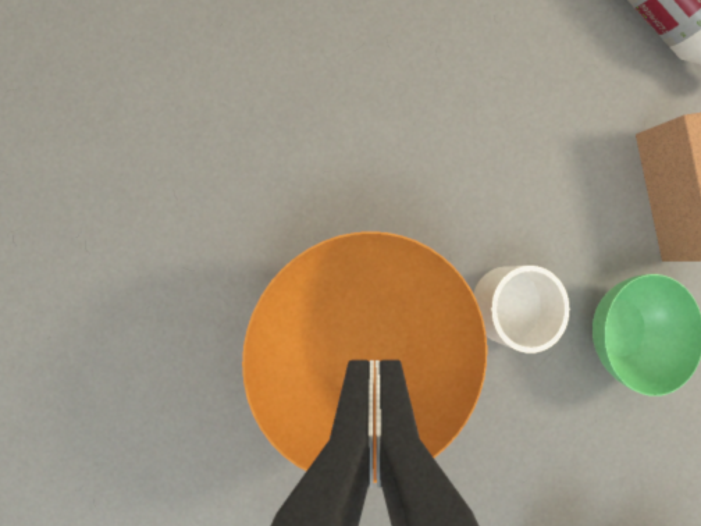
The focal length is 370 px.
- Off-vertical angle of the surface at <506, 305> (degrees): 90 deg
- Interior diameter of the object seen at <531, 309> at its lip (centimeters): 6.7 cm
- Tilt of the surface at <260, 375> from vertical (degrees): 25 deg
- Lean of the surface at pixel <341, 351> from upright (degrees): 90 deg
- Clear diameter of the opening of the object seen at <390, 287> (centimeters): 17.3 cm
